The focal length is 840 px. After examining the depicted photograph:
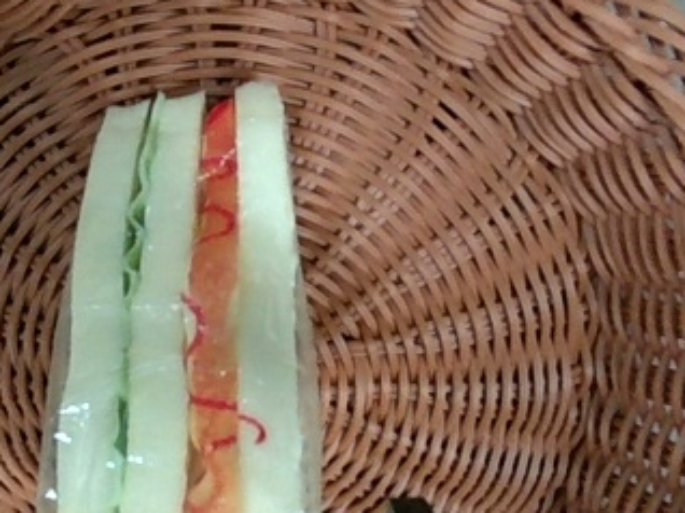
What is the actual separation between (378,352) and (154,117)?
0.09 meters

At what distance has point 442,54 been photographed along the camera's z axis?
0.22m

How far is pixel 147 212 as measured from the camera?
0.19 meters

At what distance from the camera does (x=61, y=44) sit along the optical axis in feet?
0.71

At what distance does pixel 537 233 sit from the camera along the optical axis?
239mm

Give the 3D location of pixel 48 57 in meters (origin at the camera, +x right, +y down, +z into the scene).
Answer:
(-0.080, -0.054, 0.219)

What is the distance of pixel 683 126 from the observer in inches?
7.40

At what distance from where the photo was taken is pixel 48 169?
8.84 inches

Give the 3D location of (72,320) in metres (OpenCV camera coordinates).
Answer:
(-0.059, 0.014, 0.178)

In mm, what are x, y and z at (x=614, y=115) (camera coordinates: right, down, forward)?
(64, -34, 202)

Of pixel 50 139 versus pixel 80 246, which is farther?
pixel 50 139

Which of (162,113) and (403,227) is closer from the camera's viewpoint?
(162,113)

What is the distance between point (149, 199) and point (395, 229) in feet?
0.24

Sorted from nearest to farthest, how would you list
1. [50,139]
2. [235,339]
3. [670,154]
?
[235,339]
[670,154]
[50,139]

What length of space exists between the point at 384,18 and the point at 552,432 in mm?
130

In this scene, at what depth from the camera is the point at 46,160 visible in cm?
22.4

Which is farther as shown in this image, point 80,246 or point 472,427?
point 472,427

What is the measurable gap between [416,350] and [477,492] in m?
0.05

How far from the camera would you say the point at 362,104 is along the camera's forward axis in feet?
0.74

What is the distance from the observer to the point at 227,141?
201 millimetres

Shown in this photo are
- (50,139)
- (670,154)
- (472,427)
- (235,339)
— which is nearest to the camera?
(235,339)

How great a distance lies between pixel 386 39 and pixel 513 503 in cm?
14.4

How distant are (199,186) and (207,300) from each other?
0.03 metres
